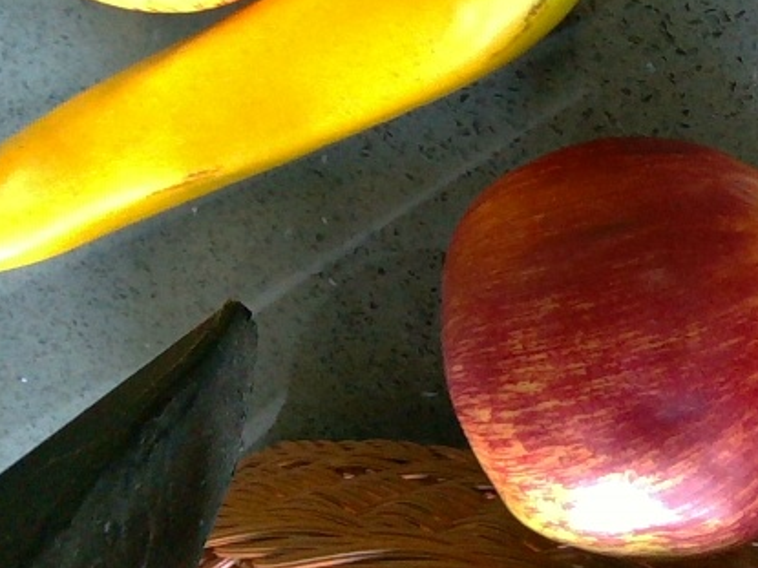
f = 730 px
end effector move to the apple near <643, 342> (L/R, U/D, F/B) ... Right: 15 millimeters, down: 3 millimeters, forward: 0 millimeters
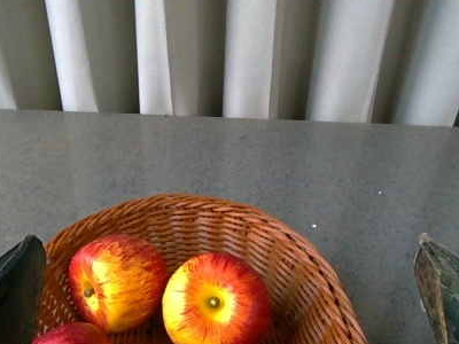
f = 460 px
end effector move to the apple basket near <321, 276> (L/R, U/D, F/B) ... Right: 88 millimeters, down: 163 millimeters, forward: 156 millimeters
